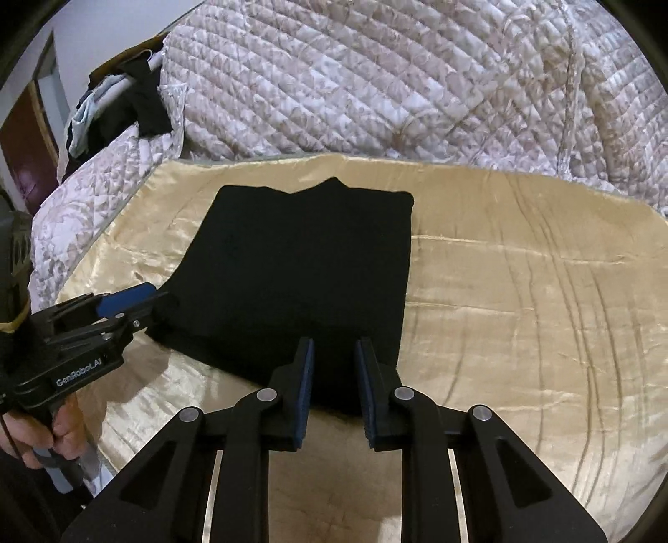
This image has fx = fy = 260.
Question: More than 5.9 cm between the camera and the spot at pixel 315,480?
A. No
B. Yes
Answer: B.

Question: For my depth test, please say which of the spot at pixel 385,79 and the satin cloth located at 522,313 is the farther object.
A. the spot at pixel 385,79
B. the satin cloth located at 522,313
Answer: A.

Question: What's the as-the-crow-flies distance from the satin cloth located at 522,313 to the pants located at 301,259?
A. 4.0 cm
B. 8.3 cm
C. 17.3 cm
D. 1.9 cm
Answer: C.

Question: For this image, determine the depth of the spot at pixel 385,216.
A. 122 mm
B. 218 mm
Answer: B.

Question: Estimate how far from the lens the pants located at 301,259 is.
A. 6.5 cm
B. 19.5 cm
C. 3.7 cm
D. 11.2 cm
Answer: B.

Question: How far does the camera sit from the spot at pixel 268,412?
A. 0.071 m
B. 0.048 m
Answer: A.

